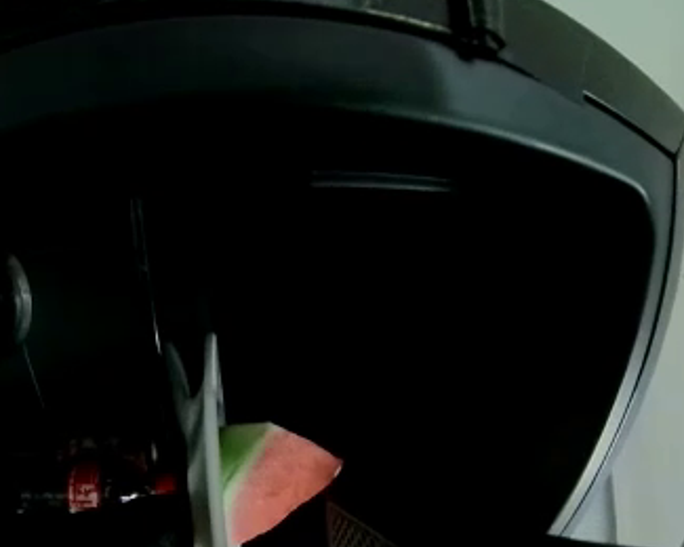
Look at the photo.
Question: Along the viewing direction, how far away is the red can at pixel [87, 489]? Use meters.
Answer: Approx. 0.153 m.

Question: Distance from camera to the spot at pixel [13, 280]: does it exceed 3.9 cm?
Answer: Yep.

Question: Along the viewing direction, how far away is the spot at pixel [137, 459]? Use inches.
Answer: Approx. 7.8 in.

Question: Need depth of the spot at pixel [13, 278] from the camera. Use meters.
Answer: Approx. 0.091 m.

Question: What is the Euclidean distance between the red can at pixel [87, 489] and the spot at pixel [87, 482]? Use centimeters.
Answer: Approx. 0.5 cm.

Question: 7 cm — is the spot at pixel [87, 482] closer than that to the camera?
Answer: Nope.

